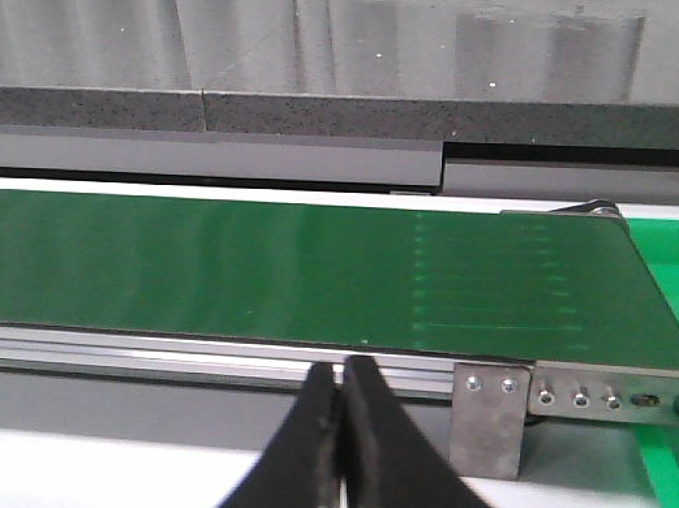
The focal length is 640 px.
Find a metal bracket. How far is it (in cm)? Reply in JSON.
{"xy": [489, 391], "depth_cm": 29.6}
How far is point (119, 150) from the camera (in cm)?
64.0
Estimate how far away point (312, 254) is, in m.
0.379
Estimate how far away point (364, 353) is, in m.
0.299
